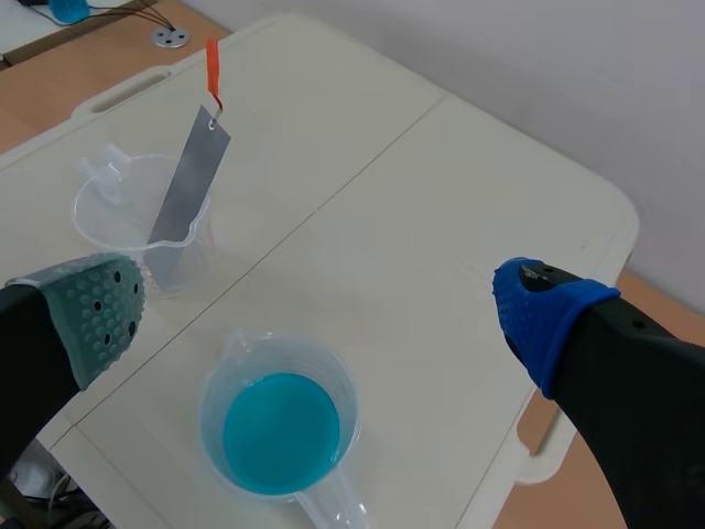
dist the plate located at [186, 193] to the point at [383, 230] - 185mm.
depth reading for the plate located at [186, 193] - 324mm.
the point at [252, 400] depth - 308mm.
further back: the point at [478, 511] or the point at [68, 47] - The point at [68, 47].
